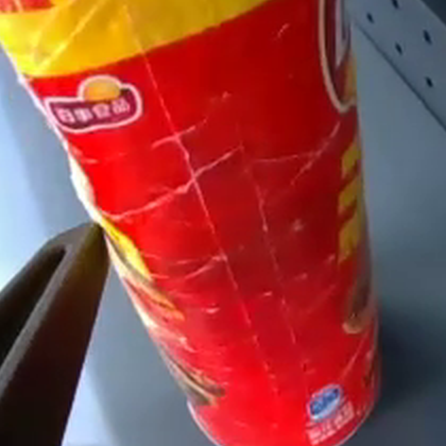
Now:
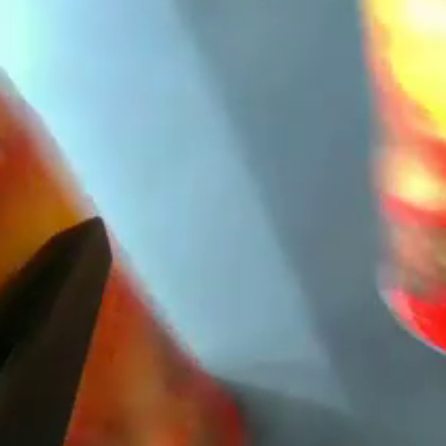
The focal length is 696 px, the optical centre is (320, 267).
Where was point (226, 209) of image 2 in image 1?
hidden
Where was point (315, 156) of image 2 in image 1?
hidden
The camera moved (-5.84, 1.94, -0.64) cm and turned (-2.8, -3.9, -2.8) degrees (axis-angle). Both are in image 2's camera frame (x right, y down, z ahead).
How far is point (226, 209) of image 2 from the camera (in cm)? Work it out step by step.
In image 1: hidden, so can't triangulate
Depth: about 28.9 cm
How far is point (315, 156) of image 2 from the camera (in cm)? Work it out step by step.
In image 1: hidden, so can't triangulate
Depth: about 29.8 cm
